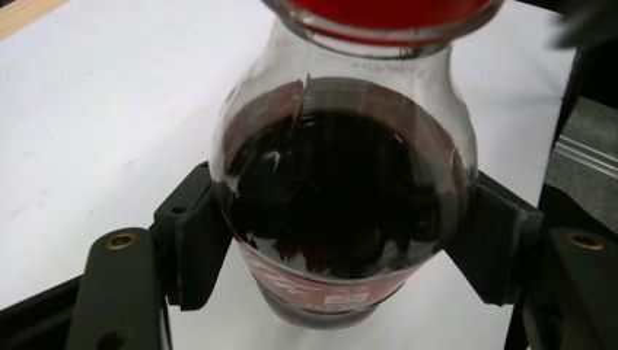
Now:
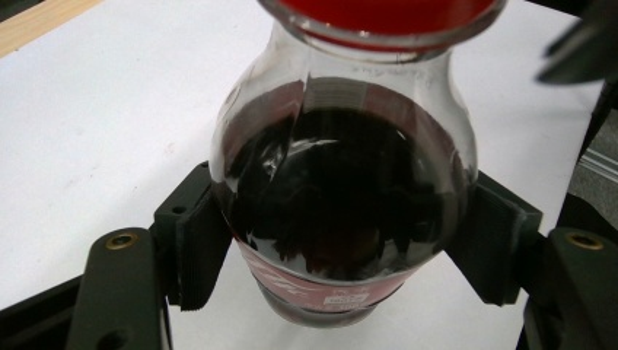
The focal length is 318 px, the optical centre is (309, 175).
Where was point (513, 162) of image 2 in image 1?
[488, 156]
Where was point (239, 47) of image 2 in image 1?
[200, 54]
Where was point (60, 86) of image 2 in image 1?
[3, 107]
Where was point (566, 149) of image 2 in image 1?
[539, 139]
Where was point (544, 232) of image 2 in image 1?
hidden
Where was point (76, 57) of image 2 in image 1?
[22, 74]
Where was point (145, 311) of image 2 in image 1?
on the gripper
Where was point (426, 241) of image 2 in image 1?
on the gripper
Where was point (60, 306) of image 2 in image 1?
on the gripper
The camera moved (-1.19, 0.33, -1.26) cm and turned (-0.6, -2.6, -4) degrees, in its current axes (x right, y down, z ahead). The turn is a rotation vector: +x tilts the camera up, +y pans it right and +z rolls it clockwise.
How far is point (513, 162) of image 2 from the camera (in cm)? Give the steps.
In image 1: (488, 156)
Lens distortion: small
With the camera's turn undone = (488, 156) rotated by (0.6, 2.6, 4) degrees = (509, 165)
Disparity in x = 509 - 513 = -4 px, too small to triangulate
Depth by eye ≈ 25.7 cm
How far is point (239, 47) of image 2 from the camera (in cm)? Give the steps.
In image 1: (200, 54)
Lens distortion: small
With the camera's turn undone = (200, 54) rotated by (0.6, 2.6, 4) degrees = (224, 45)
Disparity in x = 224 - 239 = -15 px
Pixels from centre = 224 - 309 = -85 px
Depth = (focal length · move right - pixels from centre · move ahead) / disparity = (318 · (-1.19) - (-85) · (-1.26)) / (-15) = (-378.42 - 107.1) / (-15) = -485.52 / (-15) = 32.4 cm
